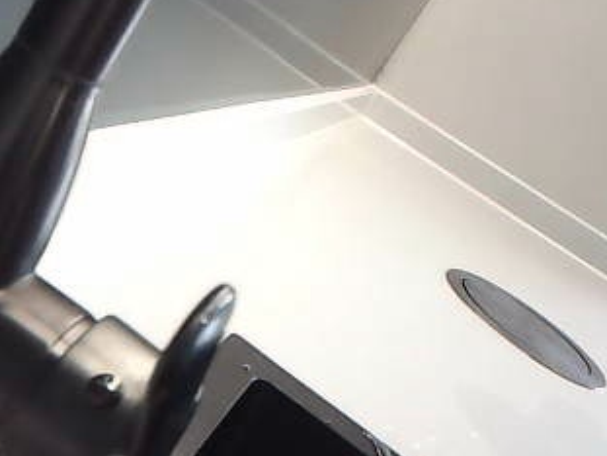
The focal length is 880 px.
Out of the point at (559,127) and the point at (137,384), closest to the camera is the point at (137,384).
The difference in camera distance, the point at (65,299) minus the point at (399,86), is -113.9 centimeters.
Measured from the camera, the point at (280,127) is 86.7 centimeters away.
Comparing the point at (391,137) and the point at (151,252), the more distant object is the point at (391,137).
